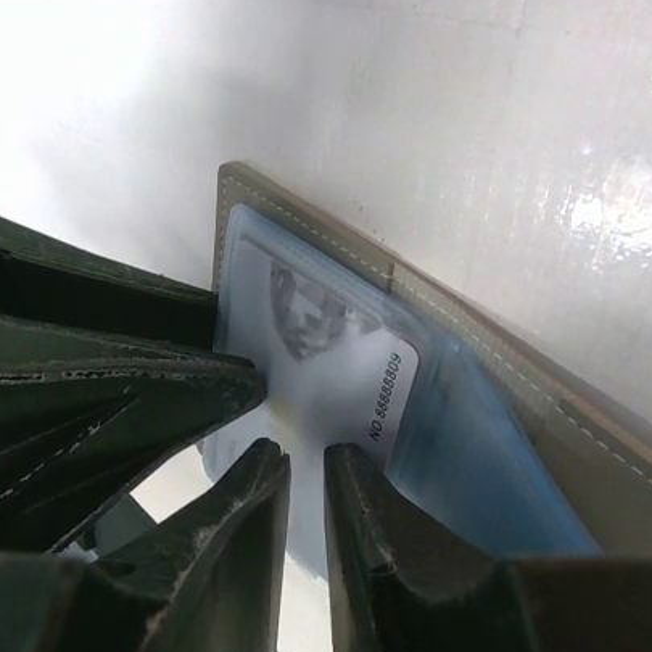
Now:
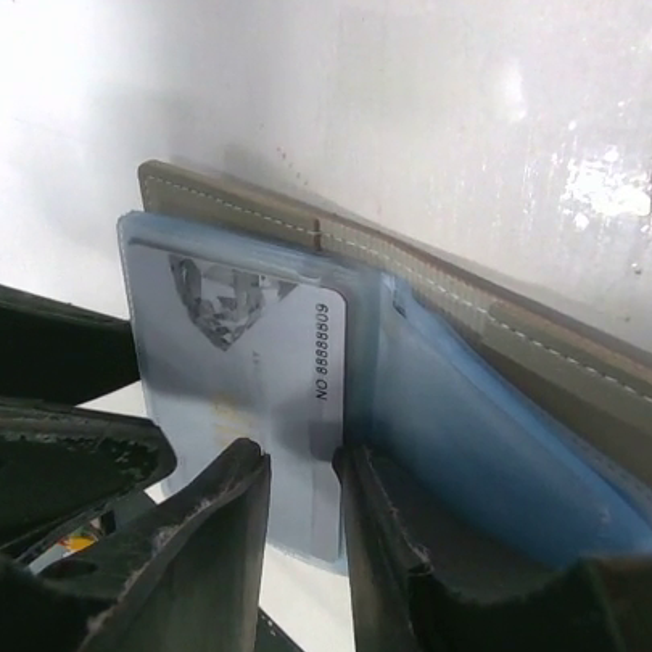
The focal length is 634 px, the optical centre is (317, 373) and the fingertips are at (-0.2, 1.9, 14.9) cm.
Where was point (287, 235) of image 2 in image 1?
[363, 271]
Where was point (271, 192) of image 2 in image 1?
[348, 227]
